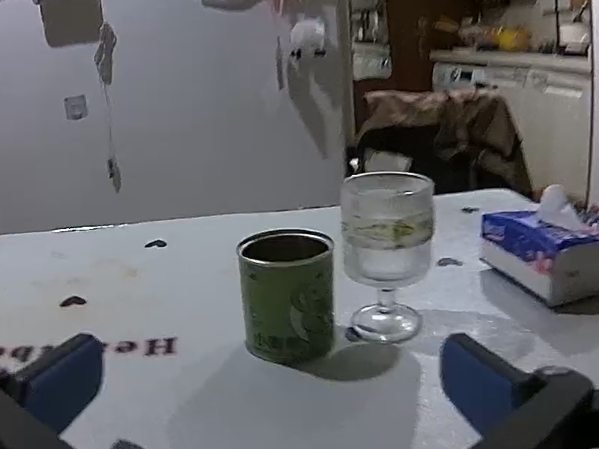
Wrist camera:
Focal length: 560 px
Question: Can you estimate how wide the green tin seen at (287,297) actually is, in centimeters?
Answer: 6.8 centimeters

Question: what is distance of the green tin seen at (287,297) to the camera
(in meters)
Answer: 0.395 meters

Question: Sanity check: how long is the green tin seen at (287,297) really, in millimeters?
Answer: 109 millimeters

